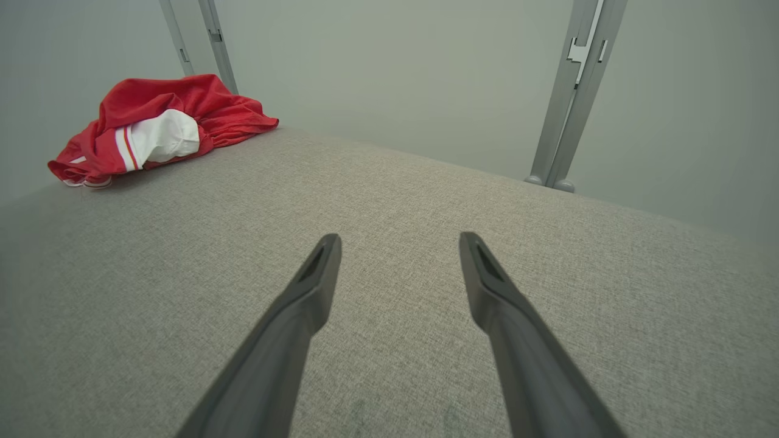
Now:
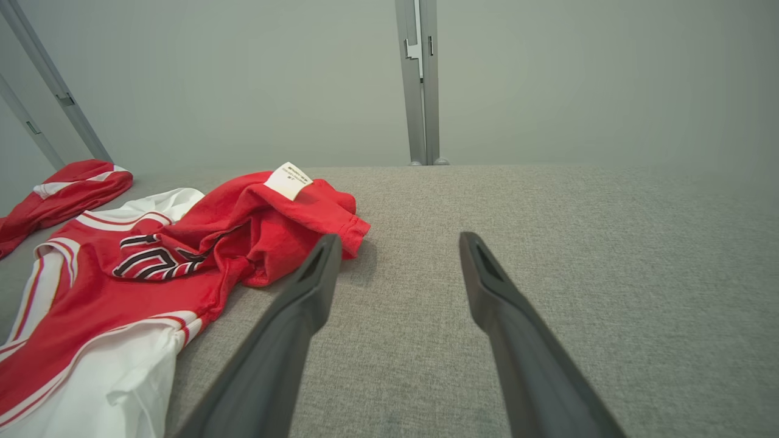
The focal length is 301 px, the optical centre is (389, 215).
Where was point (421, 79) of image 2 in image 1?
[576, 85]
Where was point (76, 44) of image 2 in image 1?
out of view
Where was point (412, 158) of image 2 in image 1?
[533, 172]
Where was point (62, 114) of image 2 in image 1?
[210, 48]
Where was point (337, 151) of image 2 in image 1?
[451, 144]
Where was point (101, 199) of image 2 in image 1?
[231, 140]
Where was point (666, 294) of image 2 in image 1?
out of view
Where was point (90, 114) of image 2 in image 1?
[233, 54]
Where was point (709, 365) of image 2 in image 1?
out of view
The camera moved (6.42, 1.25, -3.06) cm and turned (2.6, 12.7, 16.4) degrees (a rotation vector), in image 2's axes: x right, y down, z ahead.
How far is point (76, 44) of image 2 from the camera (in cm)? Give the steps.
Same point in image 1: out of view, so can't triangulate
Estimated depth ≈ 64.5 cm
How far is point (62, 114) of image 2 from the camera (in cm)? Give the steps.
Same point in image 1: (210, 48)
Lens distortion: too large to triangulate
Estimated depth ≈ 73.1 cm
